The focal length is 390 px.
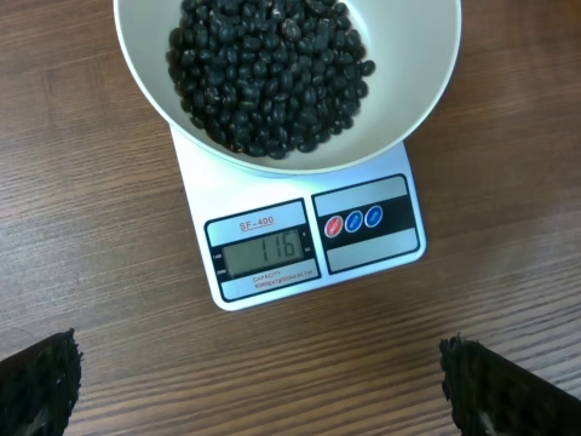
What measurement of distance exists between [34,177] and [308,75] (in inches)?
7.74

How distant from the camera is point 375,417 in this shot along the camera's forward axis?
281 millimetres

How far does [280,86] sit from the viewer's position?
9.01 inches

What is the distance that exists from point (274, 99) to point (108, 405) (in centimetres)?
22.6

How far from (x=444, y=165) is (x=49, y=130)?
0.947ft

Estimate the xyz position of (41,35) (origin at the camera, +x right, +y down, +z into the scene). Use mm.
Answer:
(-177, -130, 269)

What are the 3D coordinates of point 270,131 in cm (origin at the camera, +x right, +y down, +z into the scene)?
(-1.2, -5.1, 23.2)

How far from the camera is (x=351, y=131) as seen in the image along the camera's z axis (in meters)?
0.246

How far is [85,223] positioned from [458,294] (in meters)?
0.273

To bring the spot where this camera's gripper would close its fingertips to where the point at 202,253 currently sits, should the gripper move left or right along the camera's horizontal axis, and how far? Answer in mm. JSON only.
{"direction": "left", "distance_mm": 52}

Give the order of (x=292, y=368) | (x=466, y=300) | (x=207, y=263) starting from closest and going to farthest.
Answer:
1. (x=207, y=263)
2. (x=292, y=368)
3. (x=466, y=300)

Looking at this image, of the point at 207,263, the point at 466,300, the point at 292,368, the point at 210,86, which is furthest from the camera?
the point at 466,300

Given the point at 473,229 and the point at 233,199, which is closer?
the point at 233,199

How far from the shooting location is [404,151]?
275 mm

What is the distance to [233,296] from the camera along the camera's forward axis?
10.12 inches

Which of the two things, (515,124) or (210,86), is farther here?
(515,124)

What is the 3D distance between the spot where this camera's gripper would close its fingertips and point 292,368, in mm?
194

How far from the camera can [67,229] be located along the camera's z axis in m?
0.261

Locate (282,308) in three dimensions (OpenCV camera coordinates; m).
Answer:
(-0.006, 0.064, 0.278)

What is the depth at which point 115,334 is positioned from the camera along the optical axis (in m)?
0.260

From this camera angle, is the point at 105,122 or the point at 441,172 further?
the point at 441,172

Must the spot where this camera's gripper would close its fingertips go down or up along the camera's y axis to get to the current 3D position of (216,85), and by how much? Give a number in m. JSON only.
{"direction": "up", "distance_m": 0.110}

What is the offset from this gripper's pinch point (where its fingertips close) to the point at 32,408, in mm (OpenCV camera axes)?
(-47, 5, -19)

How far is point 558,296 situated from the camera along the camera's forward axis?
1.012ft

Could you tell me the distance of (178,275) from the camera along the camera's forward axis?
10.59 inches

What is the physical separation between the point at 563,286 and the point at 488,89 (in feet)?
0.536

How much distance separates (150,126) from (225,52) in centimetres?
8.5
